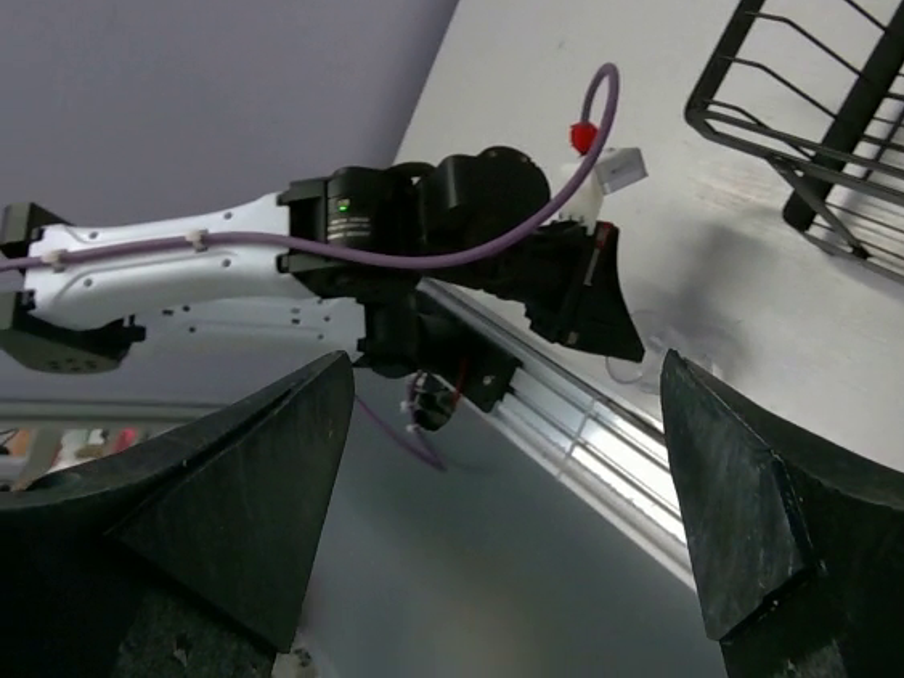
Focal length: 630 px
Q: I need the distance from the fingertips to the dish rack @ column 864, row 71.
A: 41.1 cm
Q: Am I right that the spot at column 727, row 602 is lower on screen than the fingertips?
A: yes
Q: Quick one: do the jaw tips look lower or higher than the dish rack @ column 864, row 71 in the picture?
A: lower
